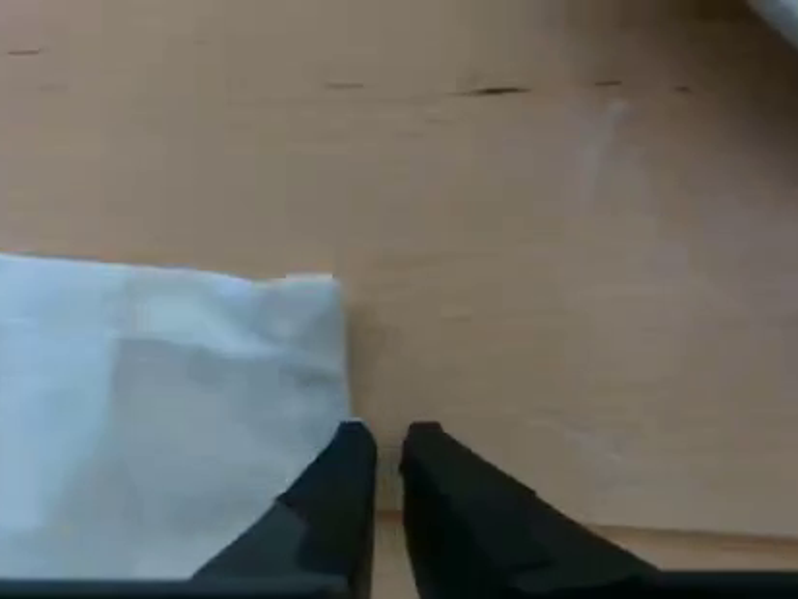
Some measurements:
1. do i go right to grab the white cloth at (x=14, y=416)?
no
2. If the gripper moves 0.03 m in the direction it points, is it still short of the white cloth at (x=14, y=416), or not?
no
